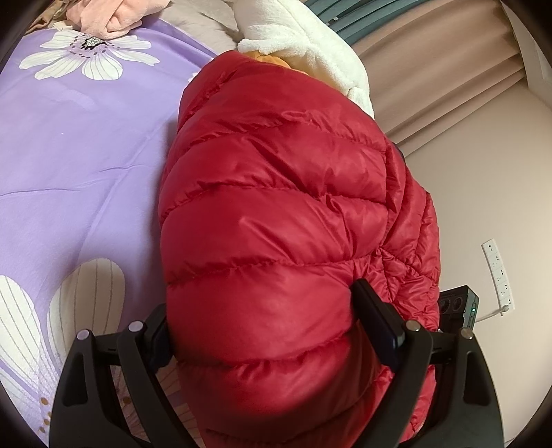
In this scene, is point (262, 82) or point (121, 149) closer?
point (262, 82)

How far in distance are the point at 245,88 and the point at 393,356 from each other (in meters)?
0.146

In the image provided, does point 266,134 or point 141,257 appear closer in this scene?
point 266,134

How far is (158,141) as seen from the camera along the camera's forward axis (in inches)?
7.65

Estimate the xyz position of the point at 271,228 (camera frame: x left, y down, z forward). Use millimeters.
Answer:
(2, 1, 79)

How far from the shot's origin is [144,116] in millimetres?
189

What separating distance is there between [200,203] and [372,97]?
4.567ft

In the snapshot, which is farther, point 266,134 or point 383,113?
point 383,113

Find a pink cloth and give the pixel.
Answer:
(114, 17)

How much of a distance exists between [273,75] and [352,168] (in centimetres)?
6.9

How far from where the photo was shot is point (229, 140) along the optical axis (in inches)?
3.46

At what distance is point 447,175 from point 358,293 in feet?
4.960

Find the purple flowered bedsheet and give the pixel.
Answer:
(86, 165)

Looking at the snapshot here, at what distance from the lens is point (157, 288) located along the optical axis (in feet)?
0.463

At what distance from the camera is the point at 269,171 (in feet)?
0.285

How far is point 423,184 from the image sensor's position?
119.3cm

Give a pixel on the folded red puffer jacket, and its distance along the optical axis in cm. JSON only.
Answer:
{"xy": [283, 241], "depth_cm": 8.0}

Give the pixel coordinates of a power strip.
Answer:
(498,272)

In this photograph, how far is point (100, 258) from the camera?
11.4cm

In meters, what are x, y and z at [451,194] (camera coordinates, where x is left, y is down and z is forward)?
(-1.108, -0.209, 1.011)

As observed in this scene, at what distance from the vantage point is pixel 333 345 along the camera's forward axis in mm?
83
